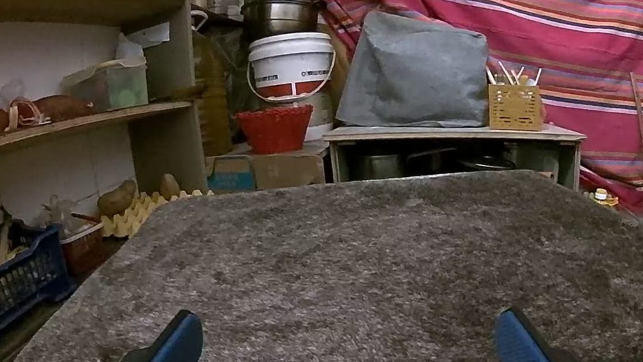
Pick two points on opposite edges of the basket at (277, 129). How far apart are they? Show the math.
Real size ≈ 18.1 cm
Edge pixels: (244, 133), (307, 127)
Size in pixels = √((307 - 244)² + (133 - 127)²) = 63 px
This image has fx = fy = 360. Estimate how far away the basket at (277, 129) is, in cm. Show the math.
Distance = focal length · real size / size in pixels = 360 · 18.1 / 63 = 103.4 cm
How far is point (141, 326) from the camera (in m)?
0.268
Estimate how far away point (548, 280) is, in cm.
29.0
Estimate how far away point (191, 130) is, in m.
0.899
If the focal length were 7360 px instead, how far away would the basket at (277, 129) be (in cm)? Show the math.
Distance = focal length · real size / size in pixels = 7360 · 18.1 / 63 = 2114.5 cm
